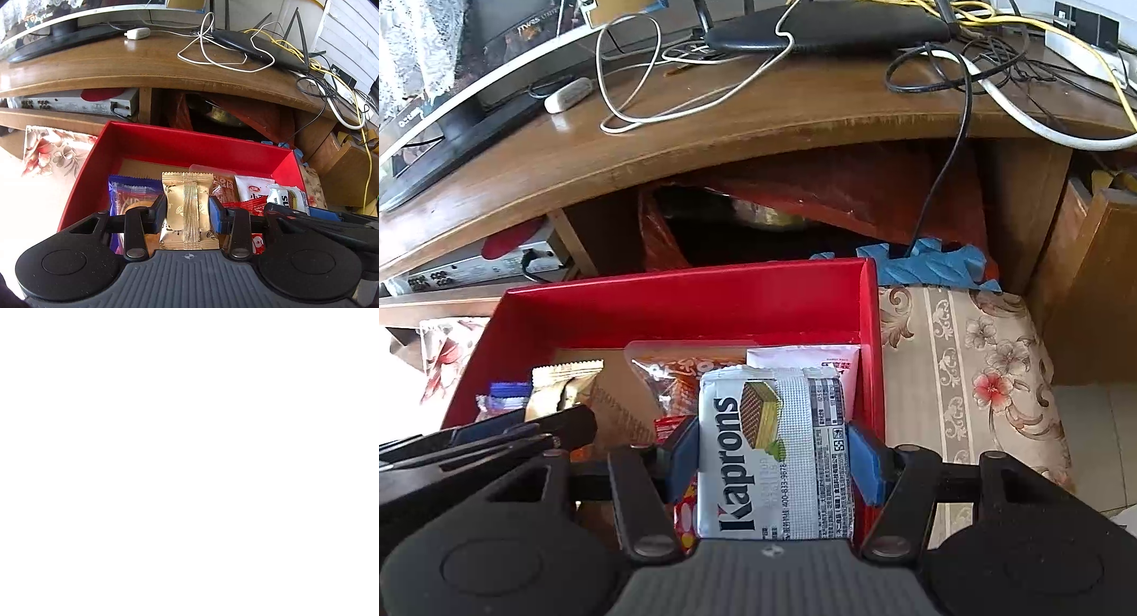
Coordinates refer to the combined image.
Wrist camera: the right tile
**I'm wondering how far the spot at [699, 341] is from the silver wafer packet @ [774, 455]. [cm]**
14.7 centimetres.

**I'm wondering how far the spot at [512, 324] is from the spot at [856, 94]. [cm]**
30.4 centimetres.

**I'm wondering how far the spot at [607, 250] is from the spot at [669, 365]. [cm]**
15.8 centimetres.

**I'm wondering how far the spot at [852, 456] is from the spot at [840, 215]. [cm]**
22.8 centimetres.

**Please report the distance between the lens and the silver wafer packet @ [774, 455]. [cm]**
12.5 centimetres.

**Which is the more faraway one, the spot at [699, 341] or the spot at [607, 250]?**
The spot at [607, 250].

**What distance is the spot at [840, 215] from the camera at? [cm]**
31.0 centimetres.

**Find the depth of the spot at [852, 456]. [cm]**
12.0 centimetres.

